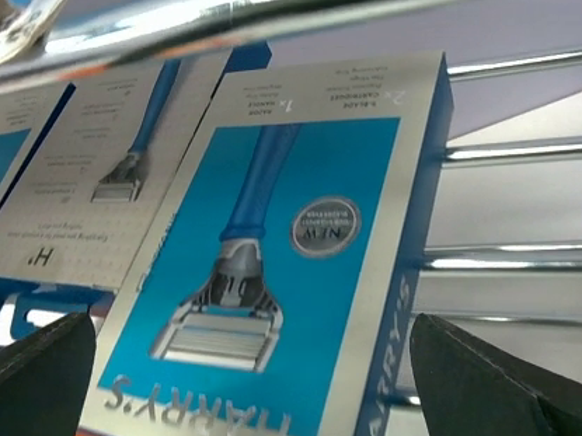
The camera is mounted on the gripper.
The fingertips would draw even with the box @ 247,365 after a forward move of 1 cm.
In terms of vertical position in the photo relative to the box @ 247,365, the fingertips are further up.
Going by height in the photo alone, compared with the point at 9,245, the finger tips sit lower.
